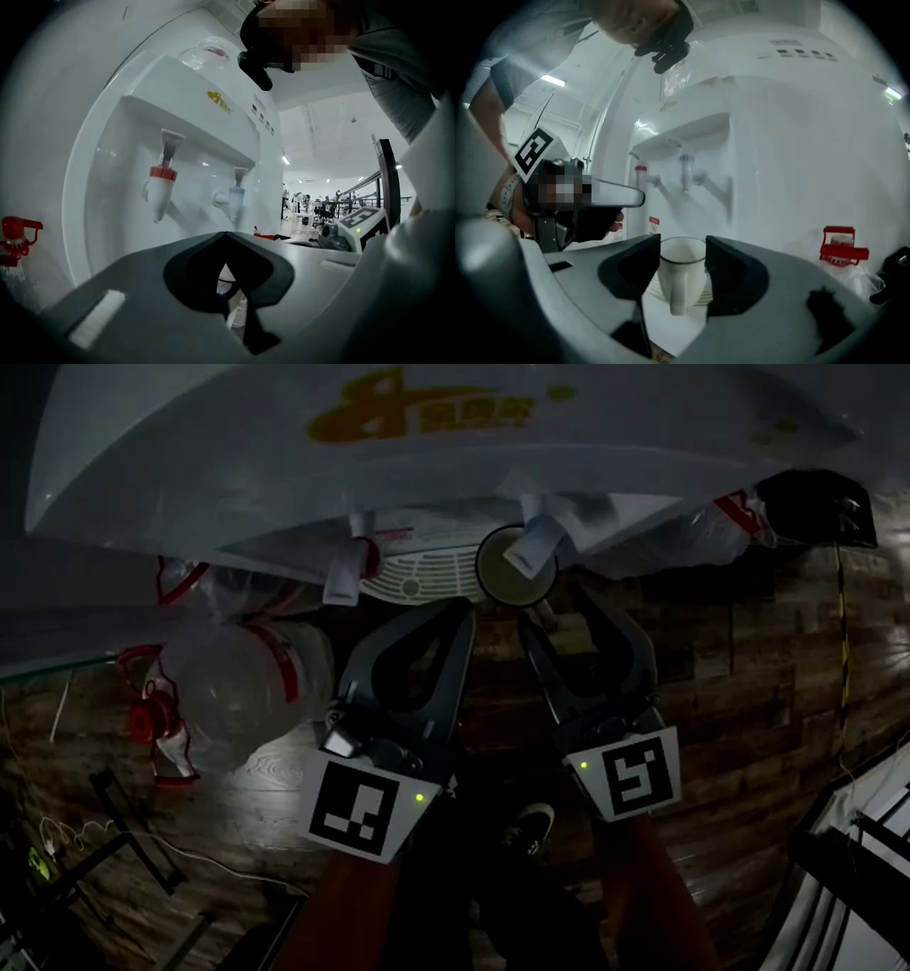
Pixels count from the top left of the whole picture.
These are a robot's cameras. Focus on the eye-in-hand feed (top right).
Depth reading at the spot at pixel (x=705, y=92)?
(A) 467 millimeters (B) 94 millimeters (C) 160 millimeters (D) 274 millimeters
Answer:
C
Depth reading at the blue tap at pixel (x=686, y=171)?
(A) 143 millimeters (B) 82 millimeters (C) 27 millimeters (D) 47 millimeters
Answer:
A
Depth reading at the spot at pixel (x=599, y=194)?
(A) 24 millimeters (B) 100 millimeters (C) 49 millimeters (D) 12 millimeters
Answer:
B
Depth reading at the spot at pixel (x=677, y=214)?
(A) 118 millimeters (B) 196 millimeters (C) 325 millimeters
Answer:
B
